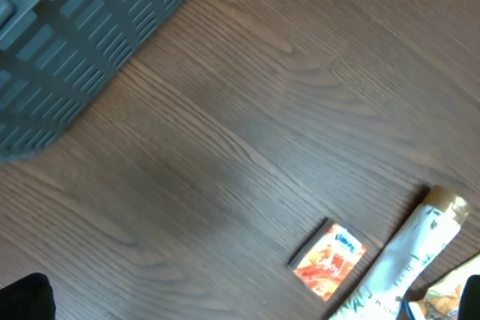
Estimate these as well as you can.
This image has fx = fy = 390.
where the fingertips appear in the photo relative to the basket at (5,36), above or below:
below
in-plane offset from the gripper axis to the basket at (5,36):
0.123 m to the left, 0.044 m up
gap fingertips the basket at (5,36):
0.183 m
